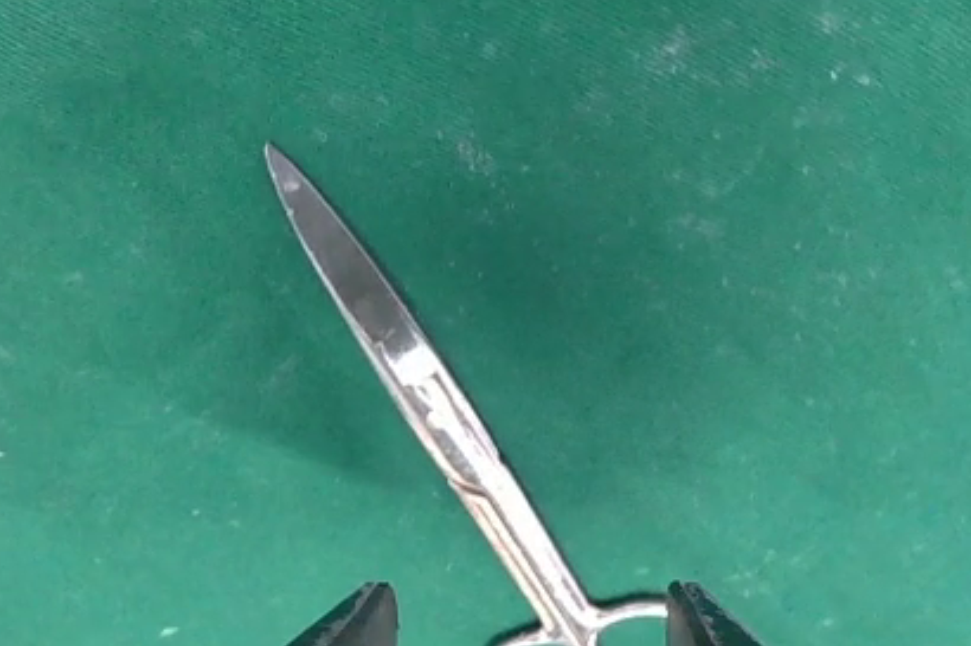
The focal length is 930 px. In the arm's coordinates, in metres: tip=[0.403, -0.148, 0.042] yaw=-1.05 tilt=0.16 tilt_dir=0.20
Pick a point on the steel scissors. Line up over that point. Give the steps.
Steel scissors: at (446, 420)
Where the gripper would land: (530, 495)
Error right in the picture ≈ -0.014 m
Error up in the picture ≈ 0.018 m
Picture right, in the arm's axes = (cos(yaw), sin(yaw)) = (cos(-1.05), sin(-1.05)) = (0.498, -0.867)
Picture up, in the arm's axes = (-sin(yaw), cos(yaw)) = (0.867, 0.498)
Move = error right * picture right + error up * picture up = -0.014 * (0.498, -0.867) + 0.018 * (0.867, 0.498) = (0.009, 0.021) m
New position = tip + move = (0.403, -0.148) + (0.009, 0.021) = (0.412, -0.127) m
Distance to move = sqrt(0.009^2 + 0.021^2) = 0.023 m
Lined up already (within 0.02 m)? 0.023 >= 0.02, so no
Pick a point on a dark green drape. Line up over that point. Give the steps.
Dark green drape: at (948, 294)
Where the gripper would land: (530, 495)
Error right in the picture ≈ 0.066 m
Error up in the picture ≈ 0.041 m
Picture right, in the arm's axes = (cos(yaw), sin(yaw)) = (cos(-1.05), sin(-1.05)) = (0.498, -0.867)
Picture up, in the arm's axes = (-sin(yaw), cos(yaw)) = (0.867, 0.498)
Move = error right * picture right + error up * picture up = 0.066 * (0.498, -0.867) + 0.041 * (0.867, 0.498) = (0.068, -0.037) m
New position = tip + move = (0.403, -0.148) + (0.068, -0.037) = (0.471, -0.185) m
Distance to move = sqrt(0.068^2 + (-0.037)^2) = 0.077 m
Lined up already (within 0.02 m)? 0.077 >= 0.02, so no
